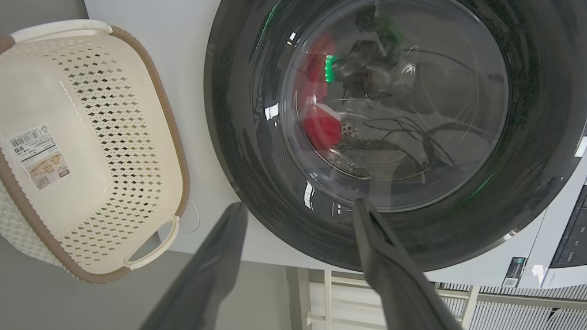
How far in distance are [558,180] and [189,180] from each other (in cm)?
50.9

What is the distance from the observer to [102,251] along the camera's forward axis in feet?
1.258

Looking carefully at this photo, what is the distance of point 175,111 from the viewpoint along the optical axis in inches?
17.26

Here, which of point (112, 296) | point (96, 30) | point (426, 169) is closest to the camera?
point (96, 30)

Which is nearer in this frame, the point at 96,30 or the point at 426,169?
the point at 96,30

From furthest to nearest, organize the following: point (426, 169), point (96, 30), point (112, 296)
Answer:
1. point (112, 296)
2. point (426, 169)
3. point (96, 30)

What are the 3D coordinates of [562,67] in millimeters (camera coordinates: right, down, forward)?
(278, -101, 269)

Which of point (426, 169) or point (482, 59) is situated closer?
point (482, 59)

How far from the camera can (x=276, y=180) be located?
400mm

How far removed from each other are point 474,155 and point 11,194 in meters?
0.482

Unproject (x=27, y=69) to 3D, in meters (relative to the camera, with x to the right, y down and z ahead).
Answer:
(-0.335, -0.121, 0.356)

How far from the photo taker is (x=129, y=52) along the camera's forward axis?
0.370 m

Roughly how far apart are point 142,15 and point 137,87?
98 millimetres

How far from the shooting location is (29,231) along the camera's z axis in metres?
0.259

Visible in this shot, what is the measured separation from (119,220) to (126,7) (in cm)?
30.7

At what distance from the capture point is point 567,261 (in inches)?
15.77

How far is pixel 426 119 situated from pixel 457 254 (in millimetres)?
189

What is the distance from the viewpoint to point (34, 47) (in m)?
0.318

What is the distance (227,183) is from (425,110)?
0.321 m

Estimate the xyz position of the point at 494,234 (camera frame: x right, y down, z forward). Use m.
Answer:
(0.261, 0.091, 0.354)

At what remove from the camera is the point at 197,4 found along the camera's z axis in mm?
357

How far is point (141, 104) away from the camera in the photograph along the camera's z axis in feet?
1.385
